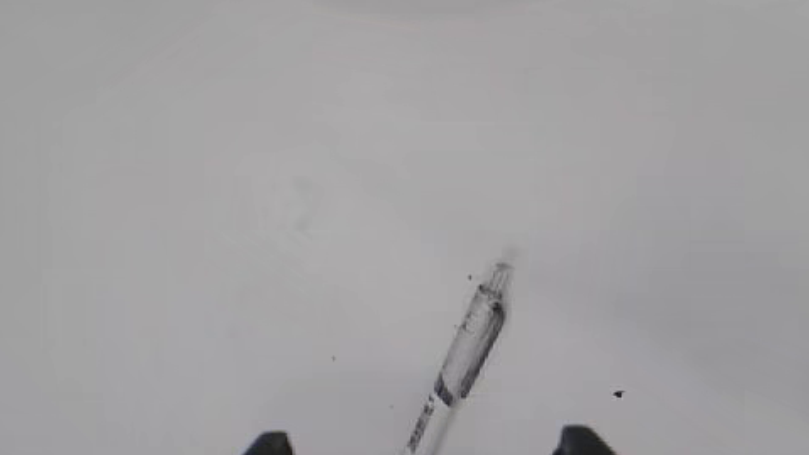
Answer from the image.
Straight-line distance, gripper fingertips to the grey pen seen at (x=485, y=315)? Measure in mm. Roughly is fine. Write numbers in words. two hundred twenty millimetres
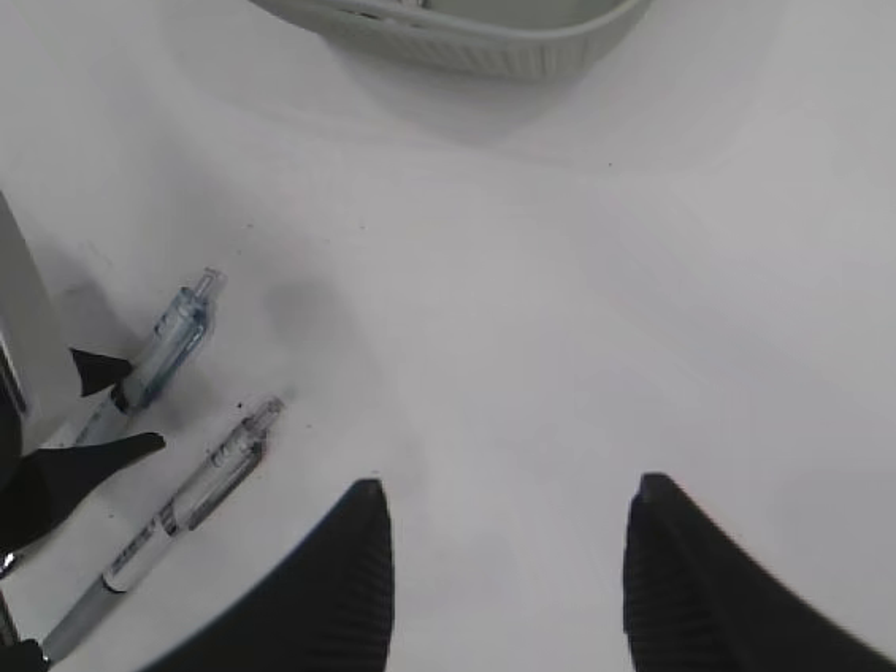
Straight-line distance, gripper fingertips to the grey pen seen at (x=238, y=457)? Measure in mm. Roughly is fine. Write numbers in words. two hundred four millimetres
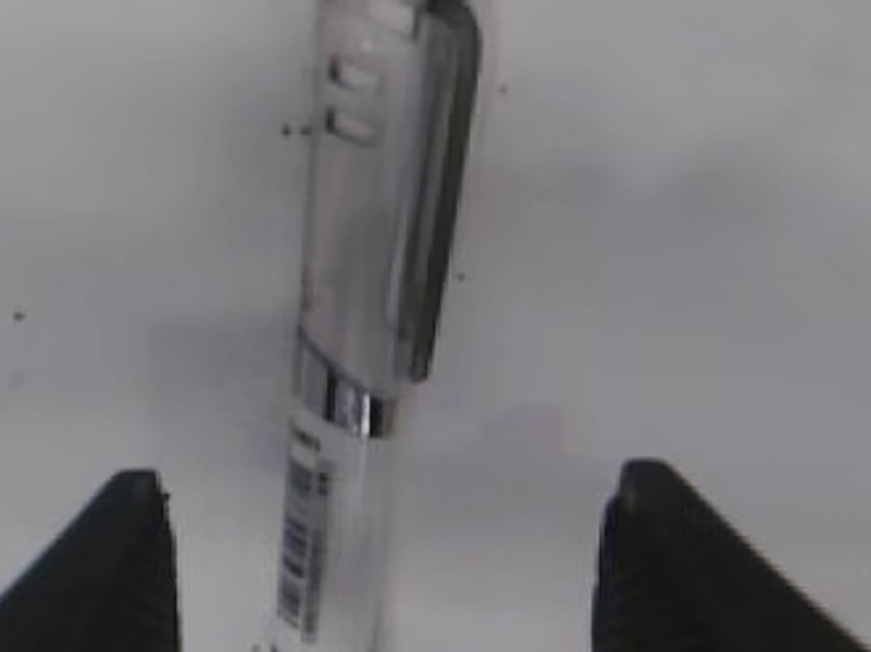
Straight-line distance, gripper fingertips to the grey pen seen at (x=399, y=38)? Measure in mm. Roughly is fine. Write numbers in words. forty-three millimetres
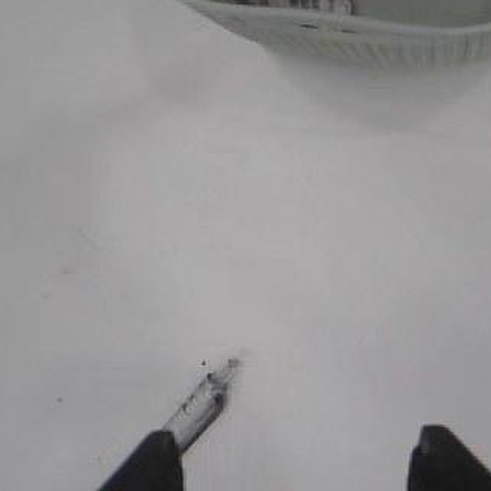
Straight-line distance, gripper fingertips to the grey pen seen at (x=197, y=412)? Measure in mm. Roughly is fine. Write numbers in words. two hundred eighteen millimetres
